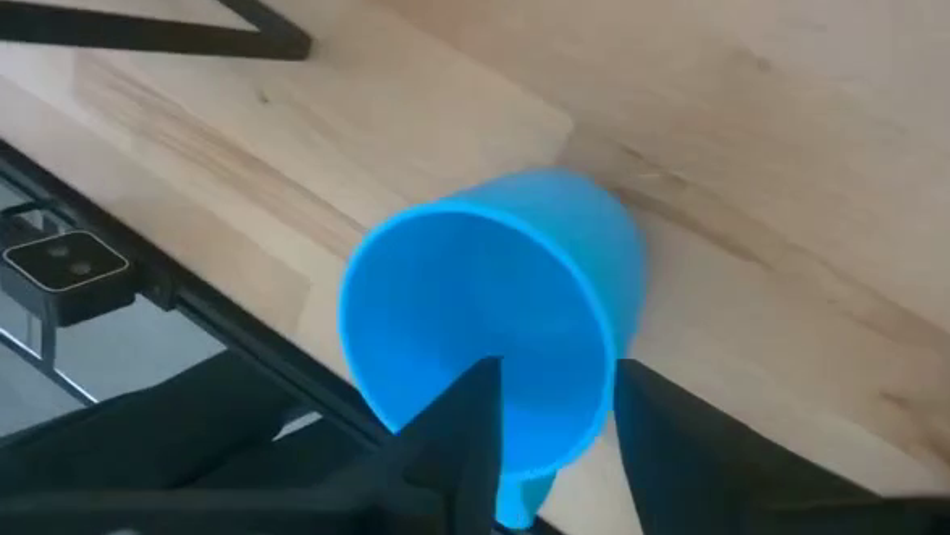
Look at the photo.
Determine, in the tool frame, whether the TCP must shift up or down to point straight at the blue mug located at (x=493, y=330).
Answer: In the end effector's frame, the vertical direction toward the blue mug located at (x=493, y=330) is down.
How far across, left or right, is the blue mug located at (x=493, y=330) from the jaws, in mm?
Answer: Best guess: 21 mm to the left.
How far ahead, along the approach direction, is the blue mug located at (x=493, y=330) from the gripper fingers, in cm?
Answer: The blue mug located at (x=493, y=330) is 9.5 cm ahead.
